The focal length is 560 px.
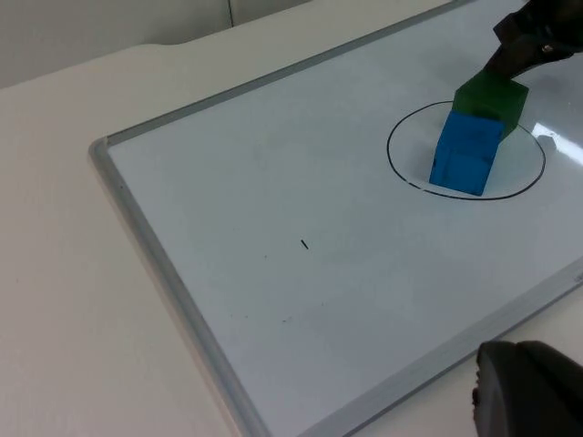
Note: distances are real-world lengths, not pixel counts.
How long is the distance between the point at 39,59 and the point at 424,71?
454 millimetres

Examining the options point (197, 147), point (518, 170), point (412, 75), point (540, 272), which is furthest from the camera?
point (412, 75)

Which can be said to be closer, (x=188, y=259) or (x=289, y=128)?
(x=188, y=259)

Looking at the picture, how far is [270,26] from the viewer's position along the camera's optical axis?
726 millimetres

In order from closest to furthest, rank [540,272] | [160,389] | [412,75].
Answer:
[160,389] → [540,272] → [412,75]

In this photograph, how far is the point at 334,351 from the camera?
417 mm

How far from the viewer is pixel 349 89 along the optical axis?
626 millimetres

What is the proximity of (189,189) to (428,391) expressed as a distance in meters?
0.28

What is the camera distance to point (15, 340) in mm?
437

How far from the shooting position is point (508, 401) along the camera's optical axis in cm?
9.3

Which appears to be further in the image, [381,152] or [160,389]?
[381,152]

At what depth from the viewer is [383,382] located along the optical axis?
40.0cm

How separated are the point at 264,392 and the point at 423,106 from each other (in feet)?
1.17

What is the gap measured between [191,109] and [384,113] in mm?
211

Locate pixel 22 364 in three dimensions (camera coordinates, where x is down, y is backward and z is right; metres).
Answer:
(0.103, -0.424, -0.205)

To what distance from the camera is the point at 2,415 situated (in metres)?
0.40

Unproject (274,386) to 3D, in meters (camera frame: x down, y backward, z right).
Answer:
(0.114, -0.402, -0.015)

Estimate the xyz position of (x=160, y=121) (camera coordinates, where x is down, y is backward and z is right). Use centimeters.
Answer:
(-11.6, -60.7, -14.5)

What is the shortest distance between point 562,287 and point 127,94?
49.0cm

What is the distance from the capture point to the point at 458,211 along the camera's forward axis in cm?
50.1

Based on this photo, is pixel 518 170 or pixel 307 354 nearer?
pixel 307 354

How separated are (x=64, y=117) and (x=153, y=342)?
31.8 centimetres

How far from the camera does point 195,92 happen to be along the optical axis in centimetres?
64.0
